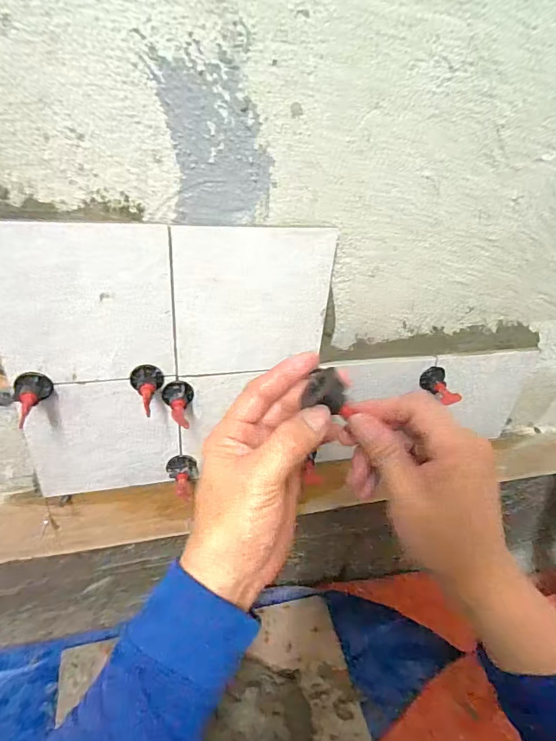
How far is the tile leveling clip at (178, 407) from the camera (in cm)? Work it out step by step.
Opposite edges: (179, 380), (179, 426)
Actual size ~ 4.6 cm
Apparent size = 426 - 380 = 46 px
Focal length ~ 430 px
Depth = focal length * actual size / apparent size = 430 * 4.6 / 46 = 43.0 cm
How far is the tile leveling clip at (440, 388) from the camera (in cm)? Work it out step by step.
Opposite edges: (426, 369), (450, 405)
Actual size ~ 5.2 cm
Apparent size = sqrt((450 - 426)**2 + (405 - 369)**2) = 43 px
Depth = focal length * actual size / apparent size = 430 * 5.2 / 43 = 52.0 cm
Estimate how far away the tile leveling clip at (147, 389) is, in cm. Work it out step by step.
Opposite edges: (148, 364), (148, 417)
Actual size ~ 5.0 cm
Apparent size = 417 - 364 = 53 px
Depth = focal length * actual size / apparent size = 430 * 5.0 / 53 = 40.6 cm
